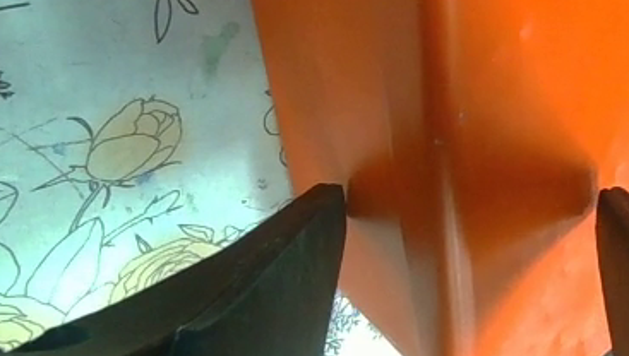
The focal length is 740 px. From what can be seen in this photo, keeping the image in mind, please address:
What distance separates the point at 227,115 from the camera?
0.158 meters

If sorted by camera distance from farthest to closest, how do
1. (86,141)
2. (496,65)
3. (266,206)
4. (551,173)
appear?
1. (266,206)
2. (86,141)
3. (551,173)
4. (496,65)

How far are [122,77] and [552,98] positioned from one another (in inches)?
3.02

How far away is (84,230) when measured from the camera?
155 mm

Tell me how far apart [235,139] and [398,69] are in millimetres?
64

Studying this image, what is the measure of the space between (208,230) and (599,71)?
93mm

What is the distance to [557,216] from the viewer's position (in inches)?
5.19

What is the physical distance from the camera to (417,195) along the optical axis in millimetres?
118

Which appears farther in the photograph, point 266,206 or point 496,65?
point 266,206

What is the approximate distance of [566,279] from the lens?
0.146 metres

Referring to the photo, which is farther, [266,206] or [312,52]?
[266,206]

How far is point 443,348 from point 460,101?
5.5cm

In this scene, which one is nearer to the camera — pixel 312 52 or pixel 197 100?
pixel 312 52

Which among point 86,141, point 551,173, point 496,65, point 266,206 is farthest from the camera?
point 266,206

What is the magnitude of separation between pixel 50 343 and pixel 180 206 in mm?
84

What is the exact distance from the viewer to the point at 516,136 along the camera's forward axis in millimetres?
113

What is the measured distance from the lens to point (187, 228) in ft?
0.552

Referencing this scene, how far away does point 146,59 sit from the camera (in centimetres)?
14.2

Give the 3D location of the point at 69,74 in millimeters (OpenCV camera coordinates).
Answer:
(-41, -18, 136)

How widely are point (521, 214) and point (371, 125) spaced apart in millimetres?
31

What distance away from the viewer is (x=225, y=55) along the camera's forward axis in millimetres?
150

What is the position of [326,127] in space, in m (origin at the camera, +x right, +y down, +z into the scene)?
(0.003, -0.009, 0.139)

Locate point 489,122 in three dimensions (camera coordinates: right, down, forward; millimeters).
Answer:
(26, -8, 108)
